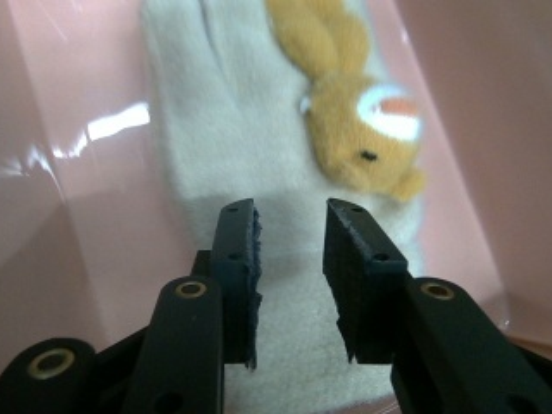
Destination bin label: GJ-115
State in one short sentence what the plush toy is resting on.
The plush toy is resting on the pale knitted glove.
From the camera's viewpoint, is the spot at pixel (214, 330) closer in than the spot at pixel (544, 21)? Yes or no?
yes
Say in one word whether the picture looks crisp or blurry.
Blurry
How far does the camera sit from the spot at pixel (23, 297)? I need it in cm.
13.8 centimetres
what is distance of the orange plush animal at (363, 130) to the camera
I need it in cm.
11.5 centimetres
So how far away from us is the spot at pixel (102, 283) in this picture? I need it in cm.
14.5 centimetres
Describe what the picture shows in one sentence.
A black two-fingered gripper is held over a pink container holding a pale knitted glove and a small golden-orange plush animal.
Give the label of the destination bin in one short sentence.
The destination bin is labelled GJ-115.
